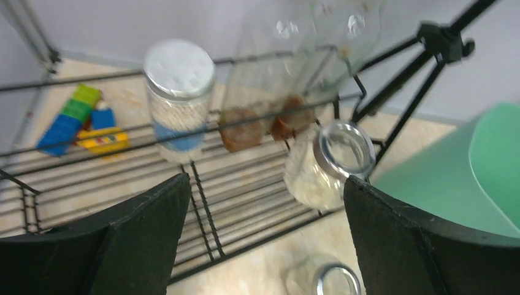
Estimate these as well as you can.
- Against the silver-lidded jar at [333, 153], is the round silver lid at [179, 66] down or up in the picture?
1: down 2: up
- 2
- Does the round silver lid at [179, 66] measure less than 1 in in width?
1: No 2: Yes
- 1
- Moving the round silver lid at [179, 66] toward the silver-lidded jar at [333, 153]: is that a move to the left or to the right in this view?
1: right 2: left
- 1
